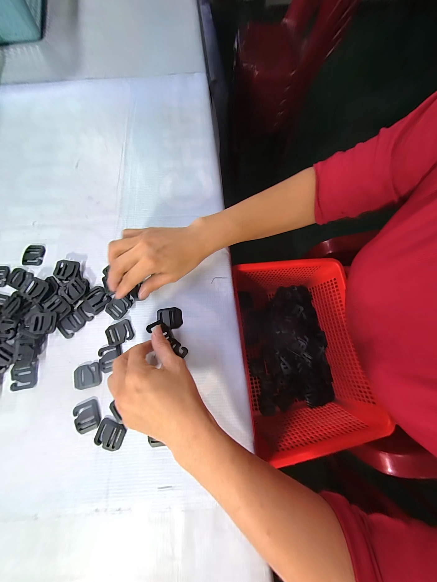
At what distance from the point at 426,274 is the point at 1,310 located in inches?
19.89

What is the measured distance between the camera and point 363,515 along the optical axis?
7.20 inches

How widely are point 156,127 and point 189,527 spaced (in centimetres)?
62.7

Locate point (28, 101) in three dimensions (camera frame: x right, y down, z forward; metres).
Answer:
(-0.387, -0.387, 0.382)

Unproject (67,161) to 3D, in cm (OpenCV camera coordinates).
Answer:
(-28.4, -24.4, 35.3)

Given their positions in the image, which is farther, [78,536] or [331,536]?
[78,536]

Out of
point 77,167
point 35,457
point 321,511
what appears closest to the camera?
point 321,511

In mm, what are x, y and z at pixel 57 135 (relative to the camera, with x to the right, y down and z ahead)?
(-318, -306, 370)

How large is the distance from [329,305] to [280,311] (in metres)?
0.097

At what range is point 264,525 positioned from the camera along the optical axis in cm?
15.3

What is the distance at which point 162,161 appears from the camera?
346 mm

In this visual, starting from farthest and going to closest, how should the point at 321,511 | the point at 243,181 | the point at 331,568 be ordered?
the point at 243,181
the point at 321,511
the point at 331,568

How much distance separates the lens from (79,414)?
0.248m

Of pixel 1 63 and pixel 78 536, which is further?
pixel 1 63

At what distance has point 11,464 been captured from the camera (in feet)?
0.792

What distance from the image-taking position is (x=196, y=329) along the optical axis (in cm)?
27.6

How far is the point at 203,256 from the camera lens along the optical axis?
0.825 ft

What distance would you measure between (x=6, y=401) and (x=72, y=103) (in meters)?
0.539

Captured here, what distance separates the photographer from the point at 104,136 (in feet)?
1.213

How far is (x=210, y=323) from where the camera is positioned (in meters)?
0.276

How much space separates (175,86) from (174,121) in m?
0.087

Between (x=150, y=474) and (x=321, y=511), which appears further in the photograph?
(x=150, y=474)

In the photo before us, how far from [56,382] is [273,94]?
122.3cm
